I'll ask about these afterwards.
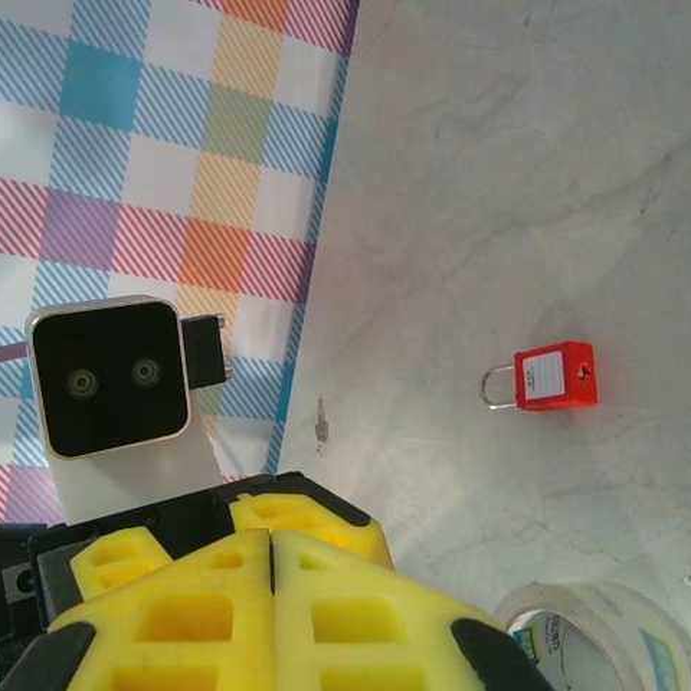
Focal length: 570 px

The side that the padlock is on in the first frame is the right.
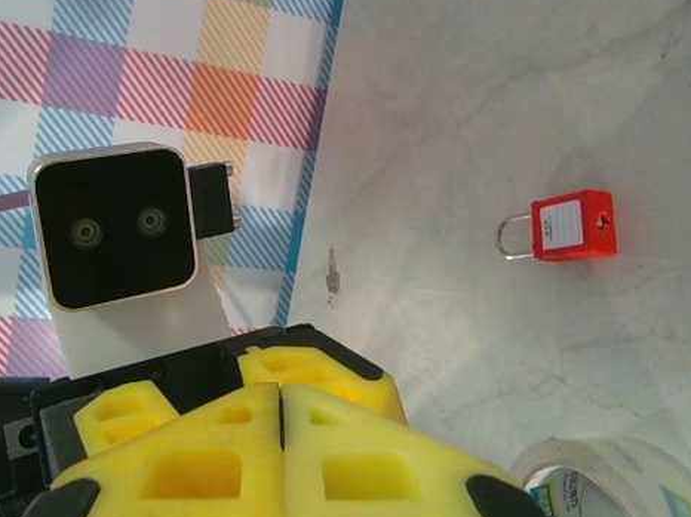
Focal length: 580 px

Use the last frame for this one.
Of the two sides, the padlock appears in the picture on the right.
